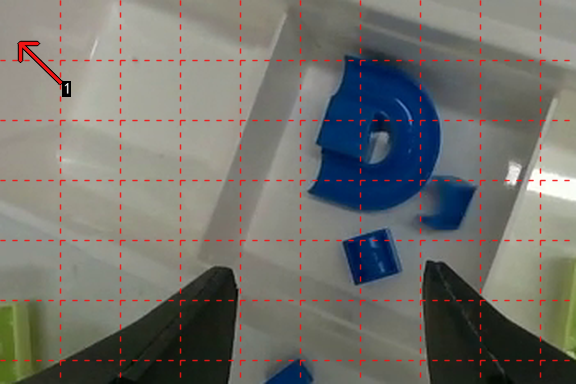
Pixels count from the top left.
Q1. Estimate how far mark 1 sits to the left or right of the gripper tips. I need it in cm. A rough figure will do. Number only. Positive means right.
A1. -11

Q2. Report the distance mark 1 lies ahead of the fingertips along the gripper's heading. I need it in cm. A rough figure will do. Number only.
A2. 11

